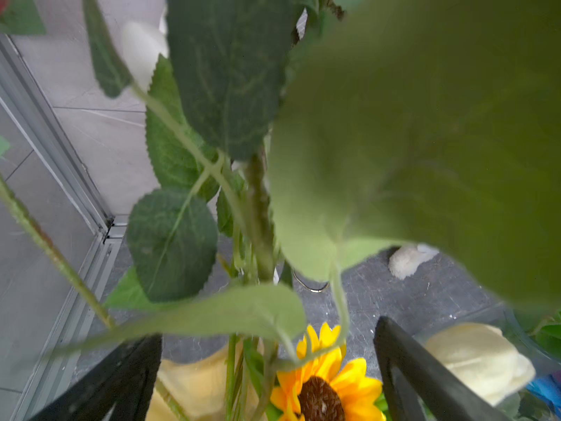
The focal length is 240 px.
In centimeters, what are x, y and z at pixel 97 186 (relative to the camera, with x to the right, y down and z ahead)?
(-36.9, -4.5, 45.0)

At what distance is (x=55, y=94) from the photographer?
326 mm

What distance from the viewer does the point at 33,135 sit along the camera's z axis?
0.33 metres

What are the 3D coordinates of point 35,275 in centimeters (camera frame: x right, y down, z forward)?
(-38.9, 9.7, 35.5)

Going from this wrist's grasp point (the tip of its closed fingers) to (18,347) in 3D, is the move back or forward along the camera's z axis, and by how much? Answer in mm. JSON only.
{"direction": "forward", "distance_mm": 232}

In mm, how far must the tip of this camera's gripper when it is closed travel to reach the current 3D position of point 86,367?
401

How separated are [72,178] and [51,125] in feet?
0.30

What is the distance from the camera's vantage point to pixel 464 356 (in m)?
0.12

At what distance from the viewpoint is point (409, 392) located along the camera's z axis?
0.09 meters

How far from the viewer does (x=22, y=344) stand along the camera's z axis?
33.4 cm

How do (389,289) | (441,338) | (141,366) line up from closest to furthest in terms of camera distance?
(141,366) < (441,338) < (389,289)

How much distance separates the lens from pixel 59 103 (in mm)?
335

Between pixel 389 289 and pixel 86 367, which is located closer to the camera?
pixel 86 367

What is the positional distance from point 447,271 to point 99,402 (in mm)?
612

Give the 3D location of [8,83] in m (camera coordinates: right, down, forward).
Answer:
(-0.359, -0.157, 0.283)

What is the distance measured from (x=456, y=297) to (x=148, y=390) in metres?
0.57

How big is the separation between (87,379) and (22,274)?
0.43m

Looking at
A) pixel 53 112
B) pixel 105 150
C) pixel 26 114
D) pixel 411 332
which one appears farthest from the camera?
pixel 411 332

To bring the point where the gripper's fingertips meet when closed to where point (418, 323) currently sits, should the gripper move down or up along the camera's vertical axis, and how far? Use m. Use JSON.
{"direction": "down", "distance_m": 0.143}

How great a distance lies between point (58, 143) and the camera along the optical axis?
357 mm

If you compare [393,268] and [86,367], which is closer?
[86,367]

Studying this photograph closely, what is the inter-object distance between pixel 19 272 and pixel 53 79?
267 mm

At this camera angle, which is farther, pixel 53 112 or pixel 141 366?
pixel 53 112

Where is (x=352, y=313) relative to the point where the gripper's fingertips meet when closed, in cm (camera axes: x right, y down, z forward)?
(13.4, 12.5, 34.3)

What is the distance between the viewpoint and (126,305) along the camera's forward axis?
8.4 centimetres

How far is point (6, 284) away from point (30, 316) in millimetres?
67

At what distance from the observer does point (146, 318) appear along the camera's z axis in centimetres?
7.5
